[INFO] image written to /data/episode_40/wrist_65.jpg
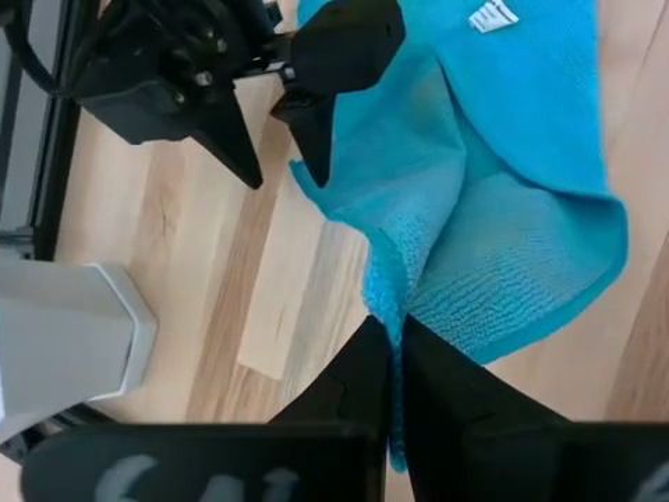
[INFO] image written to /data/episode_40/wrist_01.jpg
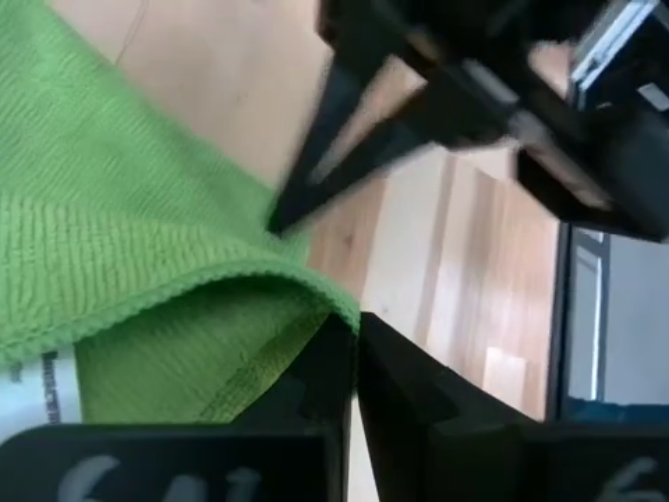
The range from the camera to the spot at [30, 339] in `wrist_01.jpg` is 11.1 centimeters.
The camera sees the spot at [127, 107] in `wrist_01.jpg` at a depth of 17.1 centimeters.
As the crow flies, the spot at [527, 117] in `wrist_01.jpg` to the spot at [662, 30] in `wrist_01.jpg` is 40.6 centimeters.
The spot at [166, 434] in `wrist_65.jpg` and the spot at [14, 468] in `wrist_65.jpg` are 60.5 centimeters apart.
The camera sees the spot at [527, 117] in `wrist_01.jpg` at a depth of 14.5 centimeters.
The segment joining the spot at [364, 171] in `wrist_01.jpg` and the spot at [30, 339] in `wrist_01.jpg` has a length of 10.8 centimeters.
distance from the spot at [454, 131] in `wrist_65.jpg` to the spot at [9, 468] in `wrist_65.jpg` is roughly 57.2 centimeters
